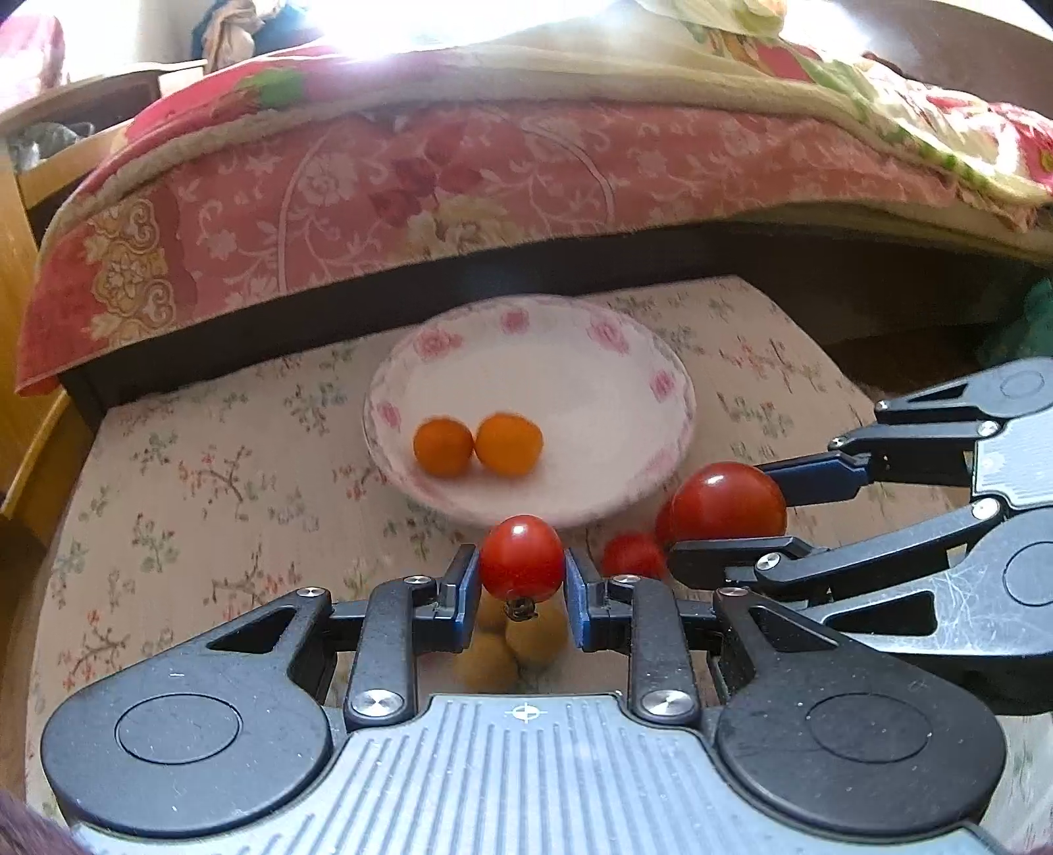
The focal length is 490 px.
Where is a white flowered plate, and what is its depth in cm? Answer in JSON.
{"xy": [609, 396], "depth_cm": 29.6}
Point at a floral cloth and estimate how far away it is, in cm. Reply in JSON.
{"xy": [224, 494], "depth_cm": 25.7}
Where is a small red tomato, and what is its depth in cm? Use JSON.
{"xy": [729, 500], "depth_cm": 15.9}
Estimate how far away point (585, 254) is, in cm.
36.1
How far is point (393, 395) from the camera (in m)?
0.279
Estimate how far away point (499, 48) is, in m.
0.266
